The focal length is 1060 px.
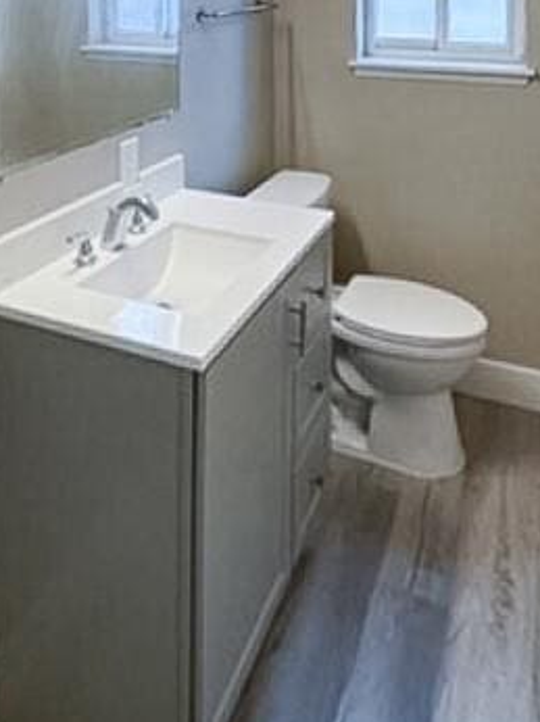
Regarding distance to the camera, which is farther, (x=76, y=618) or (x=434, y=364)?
(x=434, y=364)

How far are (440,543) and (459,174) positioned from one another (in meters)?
1.35

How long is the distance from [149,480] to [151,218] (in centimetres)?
85

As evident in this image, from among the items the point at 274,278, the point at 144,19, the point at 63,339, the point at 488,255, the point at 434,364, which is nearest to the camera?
the point at 63,339

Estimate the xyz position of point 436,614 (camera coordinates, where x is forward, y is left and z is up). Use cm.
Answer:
(248, -38, -59)

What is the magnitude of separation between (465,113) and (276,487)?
1.76 metres

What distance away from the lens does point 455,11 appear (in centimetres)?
354

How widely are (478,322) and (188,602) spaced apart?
1.62 meters

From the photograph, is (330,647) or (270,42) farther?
(270,42)

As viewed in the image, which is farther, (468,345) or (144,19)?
(468,345)

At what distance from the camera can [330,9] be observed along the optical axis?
361 centimetres

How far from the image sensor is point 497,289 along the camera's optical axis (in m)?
3.61

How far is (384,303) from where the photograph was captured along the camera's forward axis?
10.5ft

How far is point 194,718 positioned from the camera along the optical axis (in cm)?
180

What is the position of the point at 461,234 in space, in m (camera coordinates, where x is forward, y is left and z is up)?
(3.62, -0.64, 0.42)

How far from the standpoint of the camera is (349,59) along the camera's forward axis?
3.64 meters

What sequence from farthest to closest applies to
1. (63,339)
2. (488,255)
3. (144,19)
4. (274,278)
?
(488,255) → (144,19) → (274,278) → (63,339)

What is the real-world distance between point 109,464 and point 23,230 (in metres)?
0.51

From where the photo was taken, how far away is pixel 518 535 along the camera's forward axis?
2852 mm

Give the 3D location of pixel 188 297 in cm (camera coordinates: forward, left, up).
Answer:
(240, 19, 14)

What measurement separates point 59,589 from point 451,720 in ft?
2.72

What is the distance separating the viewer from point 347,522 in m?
2.89

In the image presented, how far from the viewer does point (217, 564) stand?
72.8 inches
